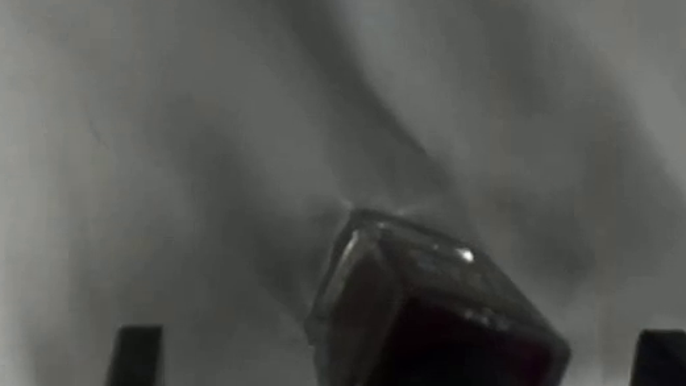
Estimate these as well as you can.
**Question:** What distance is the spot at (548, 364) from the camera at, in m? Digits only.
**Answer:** 0.14

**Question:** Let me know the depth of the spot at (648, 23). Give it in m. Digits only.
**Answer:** 0.17

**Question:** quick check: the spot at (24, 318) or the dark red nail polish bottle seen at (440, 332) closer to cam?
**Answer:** dark red nail polish bottle seen at (440, 332)

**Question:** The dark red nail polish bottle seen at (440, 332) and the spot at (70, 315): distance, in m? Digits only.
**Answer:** 0.07

